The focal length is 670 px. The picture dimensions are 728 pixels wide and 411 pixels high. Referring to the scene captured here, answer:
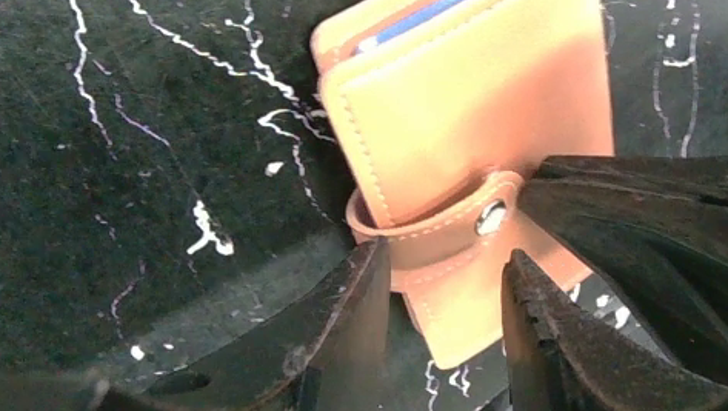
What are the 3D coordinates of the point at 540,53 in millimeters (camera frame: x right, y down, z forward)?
(40, -35, 146)

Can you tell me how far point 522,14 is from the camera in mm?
138

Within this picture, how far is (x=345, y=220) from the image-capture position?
0.551ft

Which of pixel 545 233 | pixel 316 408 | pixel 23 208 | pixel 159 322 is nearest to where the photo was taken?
pixel 316 408

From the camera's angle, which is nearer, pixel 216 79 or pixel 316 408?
pixel 316 408

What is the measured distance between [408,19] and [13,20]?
0.07m

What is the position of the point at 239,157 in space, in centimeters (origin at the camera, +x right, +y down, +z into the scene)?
(-2.6, -1.0, 14.4)

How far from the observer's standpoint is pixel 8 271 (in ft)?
0.43

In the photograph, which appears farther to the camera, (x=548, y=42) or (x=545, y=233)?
(x=545, y=233)

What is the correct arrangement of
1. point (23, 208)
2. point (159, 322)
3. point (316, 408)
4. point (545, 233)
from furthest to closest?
point (545, 233) → point (159, 322) → point (23, 208) → point (316, 408)

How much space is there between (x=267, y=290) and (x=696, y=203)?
0.10 meters

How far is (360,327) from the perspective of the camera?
10.6cm

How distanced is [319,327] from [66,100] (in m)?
0.06

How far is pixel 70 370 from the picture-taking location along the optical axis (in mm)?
148

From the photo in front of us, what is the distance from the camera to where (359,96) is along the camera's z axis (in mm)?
130

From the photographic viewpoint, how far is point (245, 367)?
8.2 centimetres

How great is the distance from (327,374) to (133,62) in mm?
73

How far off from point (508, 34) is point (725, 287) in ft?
0.23

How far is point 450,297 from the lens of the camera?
0.566 feet

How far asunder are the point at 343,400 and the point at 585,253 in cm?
8.7

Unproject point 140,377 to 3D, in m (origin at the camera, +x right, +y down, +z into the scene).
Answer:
(-0.049, 0.039, 0.159)

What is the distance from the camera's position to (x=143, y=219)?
0.14m
